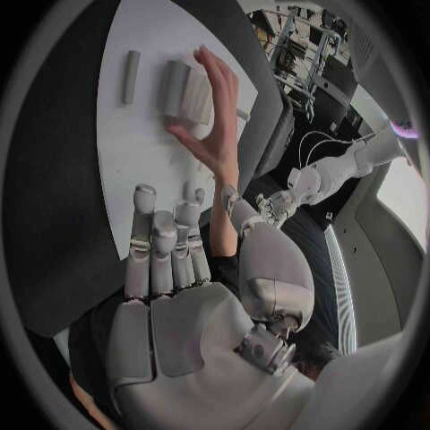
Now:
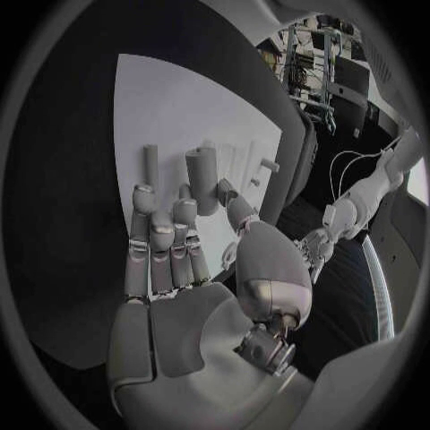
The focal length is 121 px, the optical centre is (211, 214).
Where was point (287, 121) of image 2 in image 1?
[264, 85]
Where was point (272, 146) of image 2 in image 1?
[248, 102]
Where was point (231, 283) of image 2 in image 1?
hidden
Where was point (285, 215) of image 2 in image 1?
[254, 188]
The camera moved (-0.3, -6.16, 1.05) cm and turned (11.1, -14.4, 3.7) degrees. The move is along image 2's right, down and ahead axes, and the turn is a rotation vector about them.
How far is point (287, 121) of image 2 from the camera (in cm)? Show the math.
Match in image 1: (264, 85)
Lens distortion: too large to triangulate
Depth by eye ≈ 30.2 cm
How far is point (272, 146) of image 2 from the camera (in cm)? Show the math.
Match in image 1: (248, 102)
Lens distortion: too large to triangulate
Depth by eye ≈ 28.7 cm
